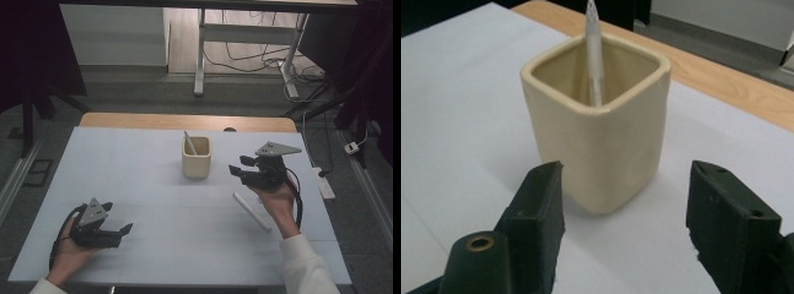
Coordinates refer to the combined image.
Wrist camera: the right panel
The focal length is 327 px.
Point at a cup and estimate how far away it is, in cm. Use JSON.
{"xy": [599, 120], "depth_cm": 18.3}
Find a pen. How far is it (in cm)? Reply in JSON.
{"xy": [593, 51], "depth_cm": 23.6}
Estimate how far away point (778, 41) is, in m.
1.488
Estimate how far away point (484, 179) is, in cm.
29.6
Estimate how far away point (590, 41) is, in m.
0.234
